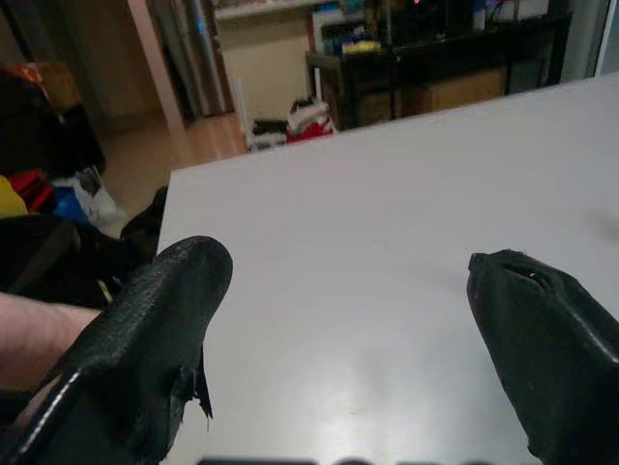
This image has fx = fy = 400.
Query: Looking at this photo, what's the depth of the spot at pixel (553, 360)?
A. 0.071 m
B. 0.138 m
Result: A.
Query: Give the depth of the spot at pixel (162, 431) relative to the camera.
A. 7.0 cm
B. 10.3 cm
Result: A.
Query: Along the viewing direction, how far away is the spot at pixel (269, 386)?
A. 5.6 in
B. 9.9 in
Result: B.
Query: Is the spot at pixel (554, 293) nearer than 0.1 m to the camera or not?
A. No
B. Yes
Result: B.
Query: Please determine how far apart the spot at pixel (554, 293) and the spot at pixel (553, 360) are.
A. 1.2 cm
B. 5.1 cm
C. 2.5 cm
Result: A.
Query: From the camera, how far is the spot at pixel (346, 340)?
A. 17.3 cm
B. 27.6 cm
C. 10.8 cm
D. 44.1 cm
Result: B.
